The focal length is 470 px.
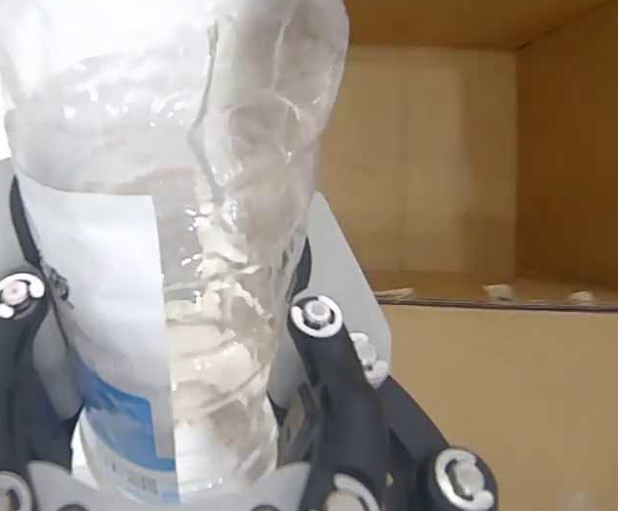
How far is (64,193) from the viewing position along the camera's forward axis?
69 millimetres

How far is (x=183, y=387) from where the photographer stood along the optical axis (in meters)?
0.096

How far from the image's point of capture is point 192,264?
8.1 centimetres

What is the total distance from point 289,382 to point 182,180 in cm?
5.1

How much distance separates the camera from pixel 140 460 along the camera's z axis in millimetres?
108

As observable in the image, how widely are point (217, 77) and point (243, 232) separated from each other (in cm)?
2.8

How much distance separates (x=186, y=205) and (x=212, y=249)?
0.41 inches

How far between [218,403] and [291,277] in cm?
3.2

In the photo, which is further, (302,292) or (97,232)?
(302,292)

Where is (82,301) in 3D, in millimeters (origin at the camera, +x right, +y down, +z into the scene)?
(-41, 9, 81)

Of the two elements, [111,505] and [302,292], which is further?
[302,292]

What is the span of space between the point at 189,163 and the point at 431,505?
0.063 m

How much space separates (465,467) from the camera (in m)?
0.086

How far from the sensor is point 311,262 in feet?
0.370

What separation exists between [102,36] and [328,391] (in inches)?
2.70

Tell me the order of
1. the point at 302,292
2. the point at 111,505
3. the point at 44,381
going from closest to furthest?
the point at 111,505 < the point at 44,381 < the point at 302,292

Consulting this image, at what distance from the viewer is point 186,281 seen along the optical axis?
82 mm

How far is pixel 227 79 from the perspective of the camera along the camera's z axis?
0.069 m

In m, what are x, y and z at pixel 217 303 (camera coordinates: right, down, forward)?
(-0.017, 0.009, 0.089)

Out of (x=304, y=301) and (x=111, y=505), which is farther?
(x=304, y=301)

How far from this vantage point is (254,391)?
4.32 inches

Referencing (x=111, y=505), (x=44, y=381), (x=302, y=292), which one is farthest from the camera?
(x=302, y=292)

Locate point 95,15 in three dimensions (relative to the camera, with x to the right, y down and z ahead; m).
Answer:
(-0.030, -0.035, 0.059)
